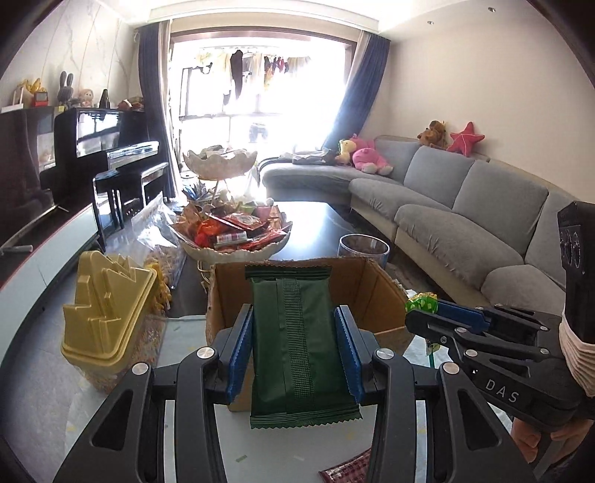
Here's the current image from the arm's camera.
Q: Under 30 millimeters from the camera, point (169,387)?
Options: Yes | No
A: No
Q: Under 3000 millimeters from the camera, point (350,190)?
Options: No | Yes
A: Yes
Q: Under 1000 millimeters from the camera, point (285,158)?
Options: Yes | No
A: No
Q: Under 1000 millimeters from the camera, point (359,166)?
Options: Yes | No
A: No
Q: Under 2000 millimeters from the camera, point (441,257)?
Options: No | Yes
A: Yes
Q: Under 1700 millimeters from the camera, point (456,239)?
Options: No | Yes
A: Yes
